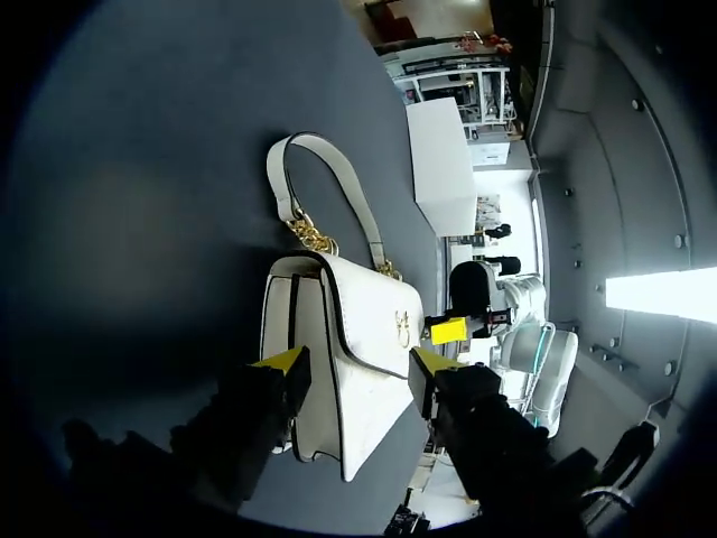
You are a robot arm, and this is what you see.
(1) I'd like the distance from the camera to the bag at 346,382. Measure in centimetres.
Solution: Looks like 11.6 centimetres.
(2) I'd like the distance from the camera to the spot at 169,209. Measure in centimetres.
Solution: Looks like 8.5 centimetres.
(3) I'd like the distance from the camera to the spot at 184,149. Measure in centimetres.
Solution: Looks like 8.8 centimetres.
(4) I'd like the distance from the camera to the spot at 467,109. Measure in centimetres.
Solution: Looks like 308.8 centimetres.
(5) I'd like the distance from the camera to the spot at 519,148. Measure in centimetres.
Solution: Looks like 394.6 centimetres.
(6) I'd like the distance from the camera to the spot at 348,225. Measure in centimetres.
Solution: Looks like 24.7 centimetres.
